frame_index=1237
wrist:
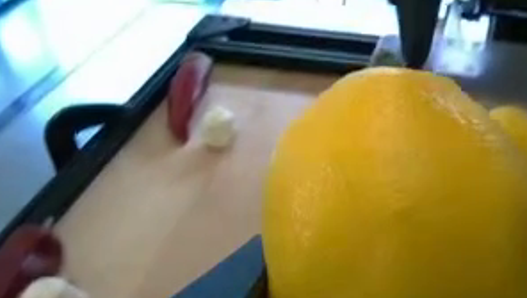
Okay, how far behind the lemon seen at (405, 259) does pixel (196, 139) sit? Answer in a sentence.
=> The difference in camera distance, pixel (196, 139) minus the lemon seen at (405, 259), is 50.4cm.
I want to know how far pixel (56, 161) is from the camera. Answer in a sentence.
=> Pixel (56, 161) is at a depth of 57.2cm.
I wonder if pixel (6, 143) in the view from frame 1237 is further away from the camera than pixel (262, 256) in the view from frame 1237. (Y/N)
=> Y
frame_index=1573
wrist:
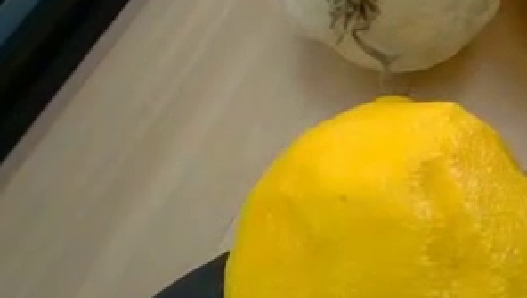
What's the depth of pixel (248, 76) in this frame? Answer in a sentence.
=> Along the camera's viewing axis, pixel (248, 76) is 12.8cm out.
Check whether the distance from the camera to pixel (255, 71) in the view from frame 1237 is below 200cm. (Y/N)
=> Y
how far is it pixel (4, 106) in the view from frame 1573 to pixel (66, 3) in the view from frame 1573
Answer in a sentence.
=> A straight line from pixel (4, 106) in the view from frame 1573 to pixel (66, 3) in the view from frame 1573 would be 2.5cm long.
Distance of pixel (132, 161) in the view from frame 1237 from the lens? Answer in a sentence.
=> The camera depth at pixel (132, 161) in the view from frame 1237 is 55.9cm.
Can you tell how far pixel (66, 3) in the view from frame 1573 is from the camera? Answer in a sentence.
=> The estimated depth of pixel (66, 3) in the view from frame 1573 from the camera is 13.1cm.
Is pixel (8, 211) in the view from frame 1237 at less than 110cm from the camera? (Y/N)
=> N
